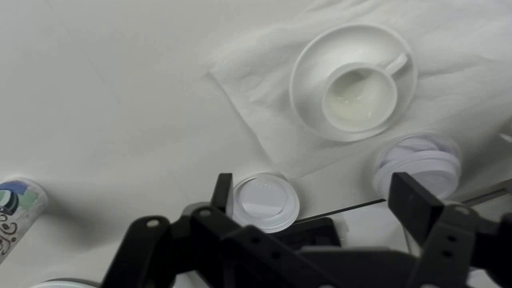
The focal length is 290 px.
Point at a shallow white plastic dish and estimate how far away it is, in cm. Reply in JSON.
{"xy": [367, 43], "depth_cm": 27.9}
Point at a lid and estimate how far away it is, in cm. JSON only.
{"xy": [265, 199], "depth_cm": 38.2}
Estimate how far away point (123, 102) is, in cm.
33.3
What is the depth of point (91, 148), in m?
0.367
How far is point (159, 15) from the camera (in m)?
0.285
